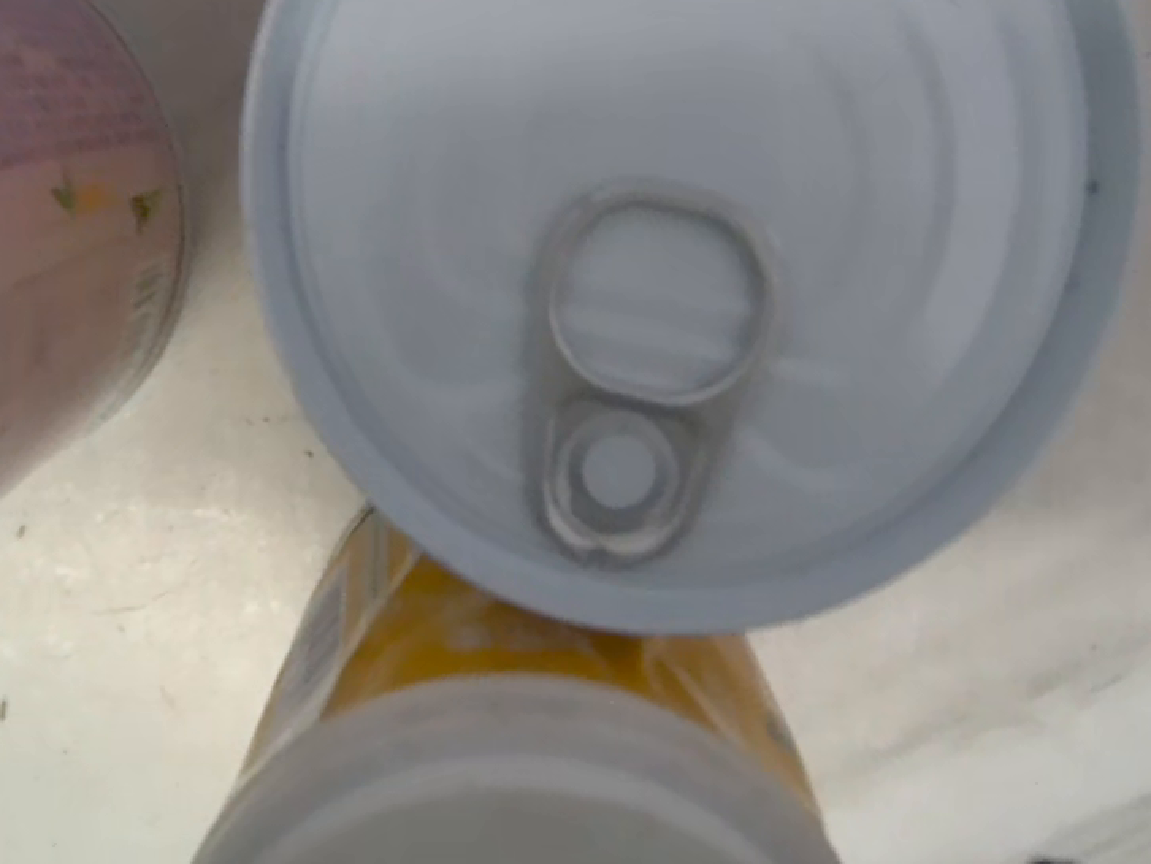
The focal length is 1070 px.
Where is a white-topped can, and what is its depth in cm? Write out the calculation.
Pixel: (692, 110)
Opposite edges: (243, 153), (1140, 153)
Apparent span = 1140 - 243 = 897 px
Actual span ≈ 7.7 cm
Depth = focal length * actual span / apparent span = 1070 * 7.7 / 897 = 9.2 cm
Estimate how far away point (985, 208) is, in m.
0.092
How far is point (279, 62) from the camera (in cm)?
9.0
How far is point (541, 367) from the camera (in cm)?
9.7
